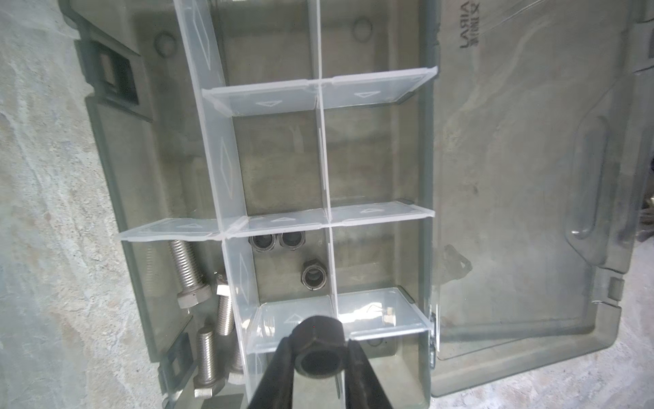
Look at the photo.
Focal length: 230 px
Query: Report the depth value at point <314, 209>.
Result: 188 mm
Query: What depth does the camera see the black hex nut at <320, 345> at?
Result: 86 mm
Query: So how far away from us is point <138, 301> in this picture?
Result: 145 mm
Query: If I drew a straight line from point <138, 301> to the black hex nut at <320, 345>, how long would it be?
Result: 129 mm
Query: How far apart are point <269, 69> and point <314, 209> in real space, point to point?
Result: 102 mm
Query: If you stretched a string from point <364, 119> straight to point <126, 67>, how long would it be?
Result: 162 mm
